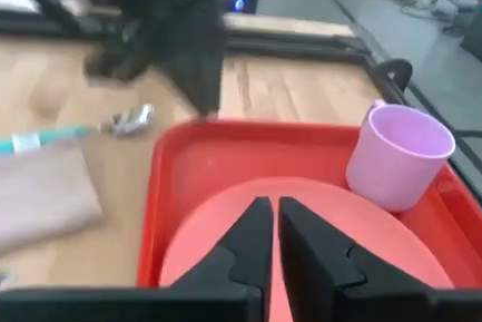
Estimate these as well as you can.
To centre the cup in the shot, which way should the camera pan, left or right? Format: JSON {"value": "right"}
If air were blown at the cup from the outside inward toward the photo's middle, which way would the cup be pushed, right or left? Format: JSON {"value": "left"}
